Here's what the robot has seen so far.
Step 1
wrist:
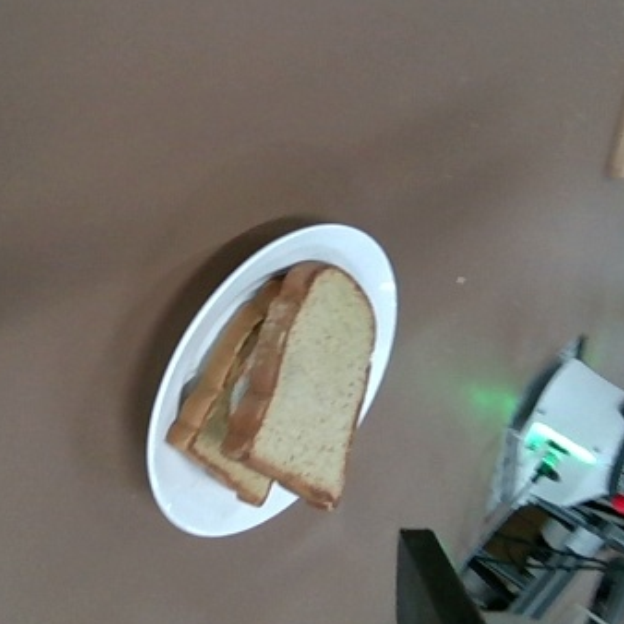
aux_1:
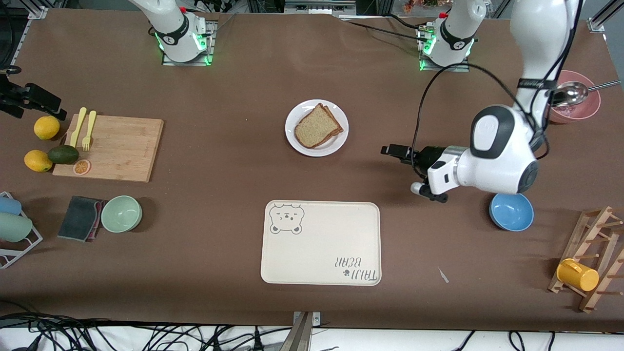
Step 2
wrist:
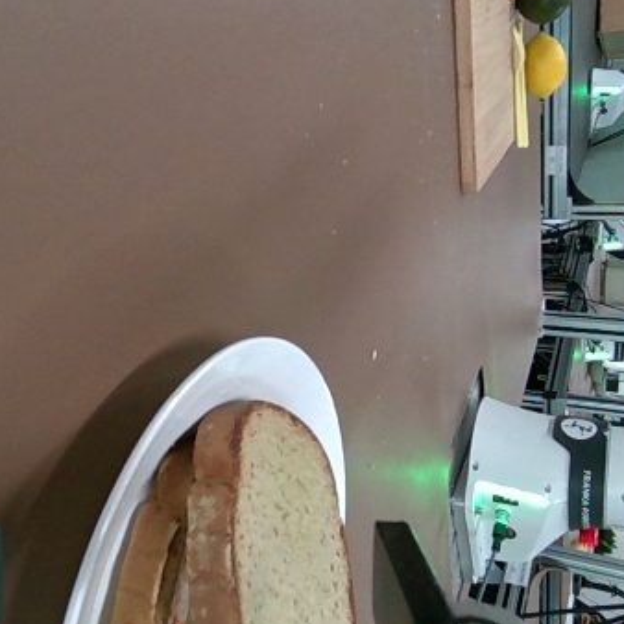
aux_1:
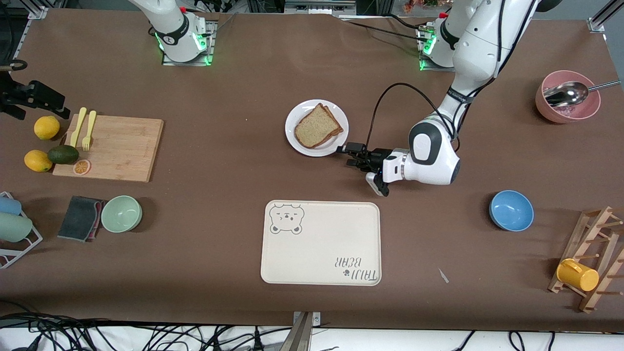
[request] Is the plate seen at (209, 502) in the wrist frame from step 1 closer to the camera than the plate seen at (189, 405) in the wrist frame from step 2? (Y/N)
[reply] N
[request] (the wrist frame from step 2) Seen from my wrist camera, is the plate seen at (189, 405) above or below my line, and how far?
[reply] Up by 7 mm
